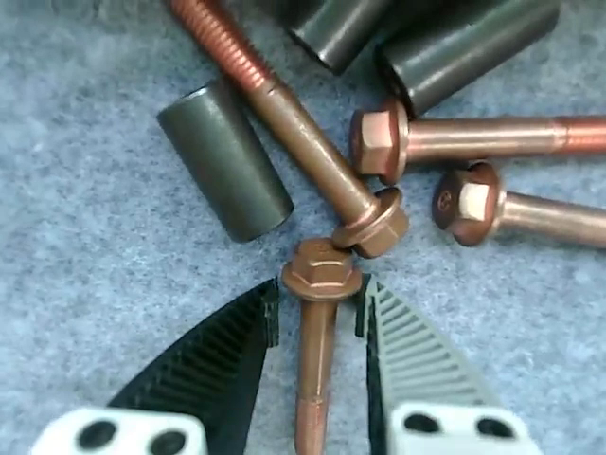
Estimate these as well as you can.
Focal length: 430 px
Which is nearer to the camera, would you say: the spot at <115, 321> or the spot at <414, 108>? The spot at <414, 108>
Checking: how far is the spot at <396, 417> from my camera right now? Write numbers in words. Seventy-four millimetres
the depth at the spot at <430, 440>? Write numbers in words. Sixty-nine millimetres
What's the camera's distance to the spot at <13, 314>? Write numbers in words. One hundred twenty-five millimetres
Guess how far the spot at <231, 433> is from the lens. Write numbers in words. Eighty-eight millimetres
